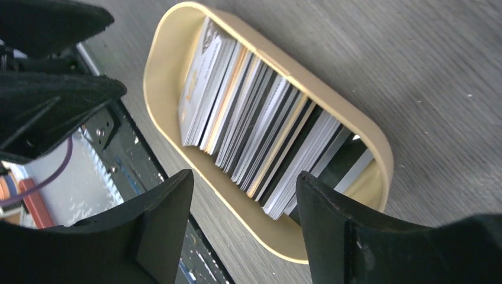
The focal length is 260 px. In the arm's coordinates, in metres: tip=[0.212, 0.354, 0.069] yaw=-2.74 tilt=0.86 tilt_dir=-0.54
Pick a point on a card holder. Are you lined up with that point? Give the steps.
Card holder: at (277, 234)
Where the gripper would land if lowered straight down: (265, 165)
Offset right in the picture: about 0.010 m
Offset up in the picture: about -0.049 m
Picture right, in the arm's axes = (cos(yaw), sin(yaw)) = (cos(-2.74), sin(-2.74)) = (-0.920, -0.391)
Picture up, in the arm's axes = (-sin(yaw), cos(yaw)) = (0.391, -0.920)
Move = offset right * picture right + offset up * picture up = 0.010 * (-0.920, -0.391) + (-0.049) * (0.391, -0.920) = (-0.028, 0.041) m
New position = tip + move = (0.212, 0.354) + (-0.028, 0.041) = (0.184, 0.395) m
Length of the move = sqrt((-0.028)^2 + 0.041^2) = 0.050 m
Lined up (within 0.02 m)? 0.050 >= 0.02, so no
